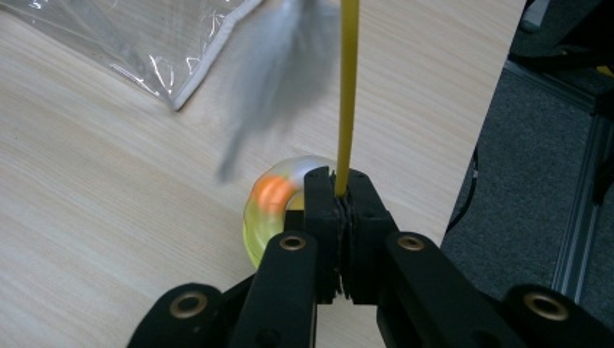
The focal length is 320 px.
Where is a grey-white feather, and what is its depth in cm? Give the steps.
Position in the image: (284, 47)
Endpoints: (230, 85), (322, 94)
Size in the image = sqrt((322 - 230)**2 + (94 - 85)**2) = 92 px
Physical size ~ 8.3 cm
Depth = focal length * physical size / size in the image = 320 * 8.3 / 92 = 28.9 cm
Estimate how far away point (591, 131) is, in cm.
106.6
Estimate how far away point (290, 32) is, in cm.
30.5
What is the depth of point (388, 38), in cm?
31.5
